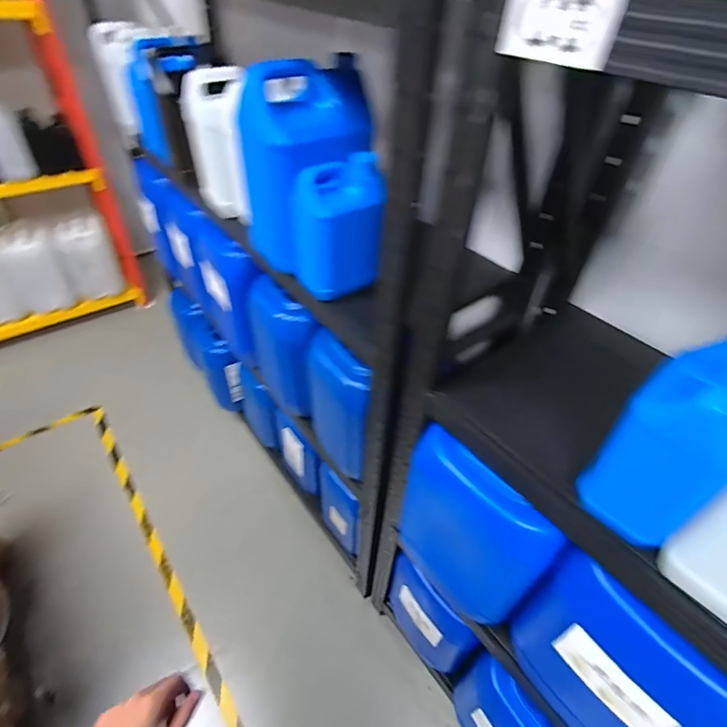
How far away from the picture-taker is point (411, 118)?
48.8cm

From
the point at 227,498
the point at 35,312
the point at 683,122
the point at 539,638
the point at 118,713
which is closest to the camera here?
the point at 118,713

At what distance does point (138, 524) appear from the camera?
5.359ft

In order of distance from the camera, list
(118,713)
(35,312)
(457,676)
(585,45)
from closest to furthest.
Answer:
(585,45) → (118,713) → (457,676) → (35,312)

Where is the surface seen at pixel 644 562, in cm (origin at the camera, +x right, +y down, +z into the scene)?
(32.4, 23.0, 50.3)

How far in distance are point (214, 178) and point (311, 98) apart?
15.11 inches

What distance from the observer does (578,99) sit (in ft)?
2.188

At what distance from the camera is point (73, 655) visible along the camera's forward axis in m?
1.312

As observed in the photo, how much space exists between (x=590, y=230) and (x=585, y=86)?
230 millimetres

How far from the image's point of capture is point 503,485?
64.6 cm

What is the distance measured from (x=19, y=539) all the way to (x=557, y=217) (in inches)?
79.10

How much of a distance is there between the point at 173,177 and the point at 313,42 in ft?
3.129

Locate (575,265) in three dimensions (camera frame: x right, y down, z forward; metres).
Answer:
(0.400, -0.185, 0.824)

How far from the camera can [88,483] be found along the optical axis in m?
1.788

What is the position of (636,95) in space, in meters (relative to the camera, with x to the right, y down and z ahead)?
(0.405, -0.398, 0.646)

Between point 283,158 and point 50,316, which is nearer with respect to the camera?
point 283,158

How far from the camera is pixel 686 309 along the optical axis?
0.722 m

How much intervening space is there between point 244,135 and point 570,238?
61.5cm

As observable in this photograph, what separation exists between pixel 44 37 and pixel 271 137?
174.0cm

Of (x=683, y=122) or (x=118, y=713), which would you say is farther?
(x=683, y=122)

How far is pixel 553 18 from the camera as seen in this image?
1.097ft

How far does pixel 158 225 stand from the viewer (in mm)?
1512
